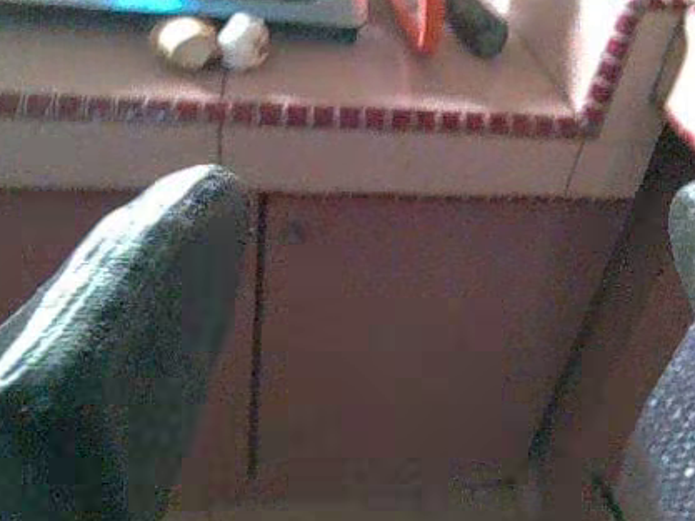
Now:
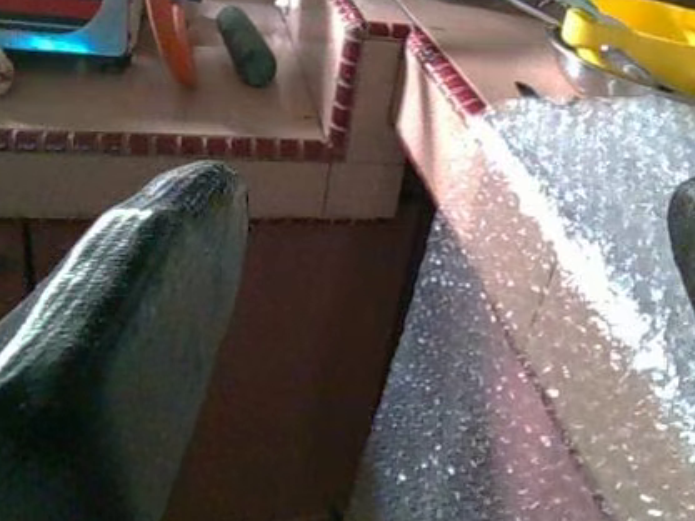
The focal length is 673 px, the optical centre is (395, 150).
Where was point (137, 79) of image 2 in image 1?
[370, 49]
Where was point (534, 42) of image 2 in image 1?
out of view
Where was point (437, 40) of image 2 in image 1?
out of view
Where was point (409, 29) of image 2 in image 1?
[688, 0]
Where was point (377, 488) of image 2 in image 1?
[644, 477]
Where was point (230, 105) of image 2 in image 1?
[473, 79]
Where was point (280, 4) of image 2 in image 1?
out of view
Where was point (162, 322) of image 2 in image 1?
on the gripper
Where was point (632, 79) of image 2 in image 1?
out of view
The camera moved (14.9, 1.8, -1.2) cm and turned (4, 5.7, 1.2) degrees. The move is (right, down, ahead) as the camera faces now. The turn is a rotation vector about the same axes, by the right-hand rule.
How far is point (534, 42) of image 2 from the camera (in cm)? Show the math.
Match in image 1: out of view, so can't triangulate
Estimated depth ≈ 54.2 cm
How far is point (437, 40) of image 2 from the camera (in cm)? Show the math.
Match in image 1: out of view, so can't triangulate
Estimated depth ≈ 50.4 cm
